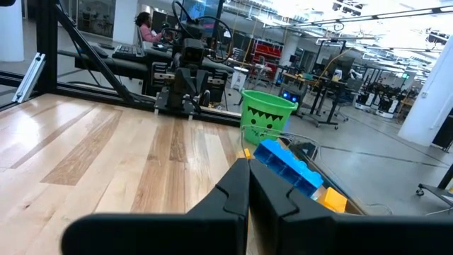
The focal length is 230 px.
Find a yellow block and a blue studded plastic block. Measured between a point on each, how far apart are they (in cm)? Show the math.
Yellow block: at (334, 201), depth ~ 35.0 cm
Blue studded plastic block: at (276, 156), depth ~ 42.1 cm
Gap in the image plane ~ 9.5 cm
Depth gap = 42.1 - 35.0 = 7.1 cm
Distance = sqrt(gap in the image plane**2 + depth gap**2) = sqrt(9.5**2 + 7.1**2) = 11.9 cm
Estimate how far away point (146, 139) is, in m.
0.543
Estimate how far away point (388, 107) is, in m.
5.888
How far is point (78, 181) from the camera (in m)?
0.353
